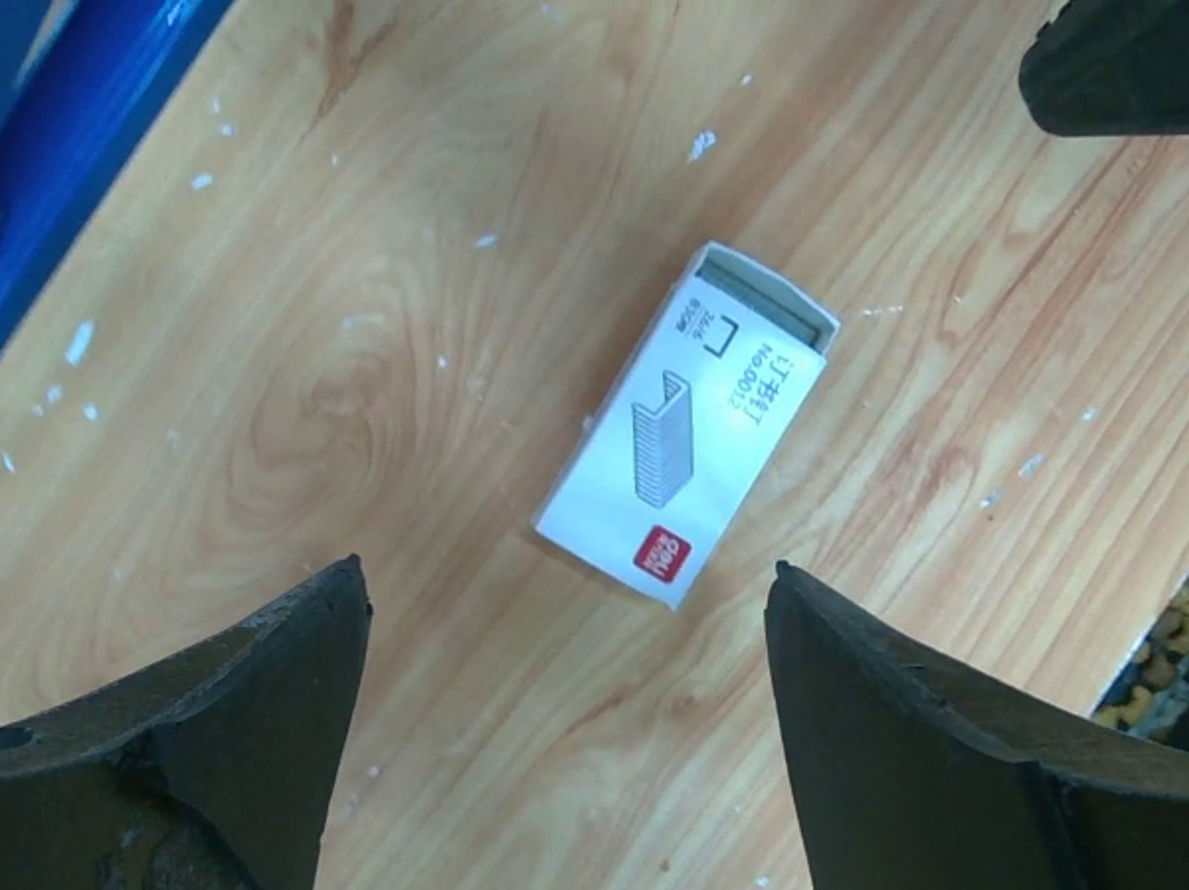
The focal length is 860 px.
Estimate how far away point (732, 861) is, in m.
0.176
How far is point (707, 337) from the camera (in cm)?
15.2
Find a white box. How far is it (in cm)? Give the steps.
Location: (687, 426)
Opposite edges: (600, 569), (778, 276)
Size in the image = √((778 − 600)² + (569 − 276)²) = 343 px
Actual size ≈ 6.3 cm
Depth = focal length × actual size ÷ size in the image = 860 × 6.3 ÷ 343 = 15.8 cm
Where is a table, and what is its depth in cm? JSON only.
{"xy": [948, 554], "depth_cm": 17.6}
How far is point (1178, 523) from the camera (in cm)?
17.9
